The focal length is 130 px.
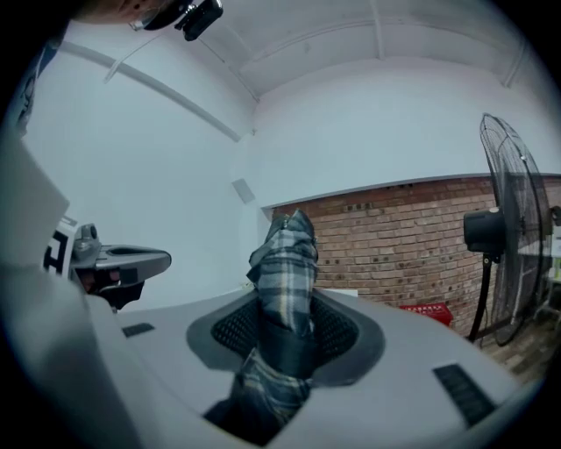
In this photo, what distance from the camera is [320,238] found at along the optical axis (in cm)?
108.4

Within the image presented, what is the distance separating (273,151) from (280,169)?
0.810 ft

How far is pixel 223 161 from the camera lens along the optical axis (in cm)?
107.4

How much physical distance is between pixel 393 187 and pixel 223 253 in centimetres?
143.5

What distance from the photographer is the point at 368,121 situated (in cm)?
80.8

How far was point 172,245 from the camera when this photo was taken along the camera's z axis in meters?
0.65

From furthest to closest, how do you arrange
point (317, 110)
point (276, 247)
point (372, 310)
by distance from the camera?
point (317, 110) > point (276, 247) > point (372, 310)

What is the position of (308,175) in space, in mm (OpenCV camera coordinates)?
(202, -390, 1025)

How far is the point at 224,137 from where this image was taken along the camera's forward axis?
3.616 feet

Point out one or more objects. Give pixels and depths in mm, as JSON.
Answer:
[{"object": "umbrella", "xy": [285, 288], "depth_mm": 87}]

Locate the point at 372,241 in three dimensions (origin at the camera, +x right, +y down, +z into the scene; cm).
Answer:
(67.8, 13.3, 88.4)

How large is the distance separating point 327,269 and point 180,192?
122.3 cm

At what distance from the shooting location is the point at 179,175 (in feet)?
2.36

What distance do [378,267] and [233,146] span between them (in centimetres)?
169.3

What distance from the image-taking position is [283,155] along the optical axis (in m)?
1.16

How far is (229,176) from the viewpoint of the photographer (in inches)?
44.23

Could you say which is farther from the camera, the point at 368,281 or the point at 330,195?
the point at 330,195

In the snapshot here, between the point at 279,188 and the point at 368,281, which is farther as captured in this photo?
the point at 279,188
